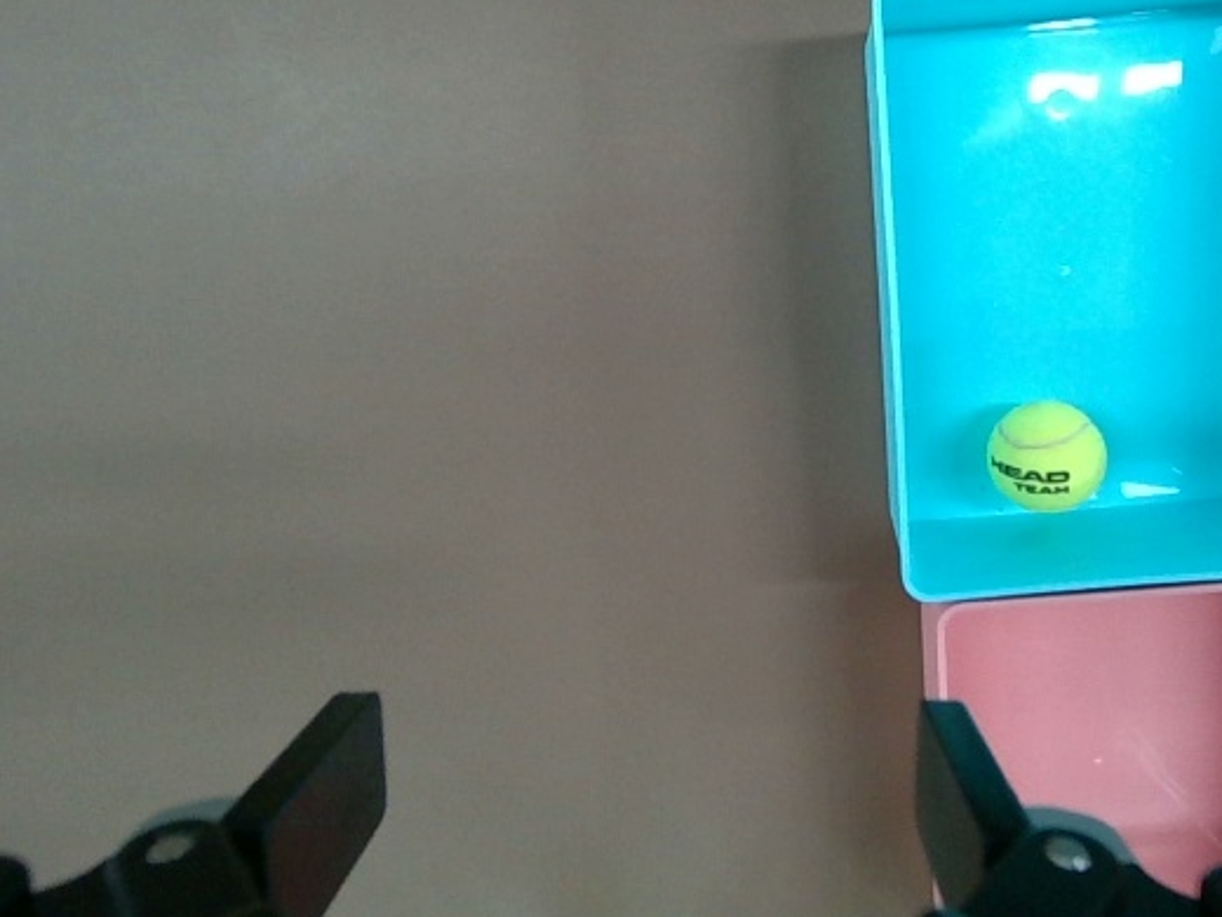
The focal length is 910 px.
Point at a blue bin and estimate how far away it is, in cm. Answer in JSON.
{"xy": [1126, 137], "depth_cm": 53.7}
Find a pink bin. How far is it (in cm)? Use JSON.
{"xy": [1194, 715], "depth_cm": 59.9}
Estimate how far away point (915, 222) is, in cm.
55.0
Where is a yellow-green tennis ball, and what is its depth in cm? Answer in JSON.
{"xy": [1049, 454], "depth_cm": 51.4}
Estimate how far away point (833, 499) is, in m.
0.581
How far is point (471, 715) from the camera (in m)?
0.614
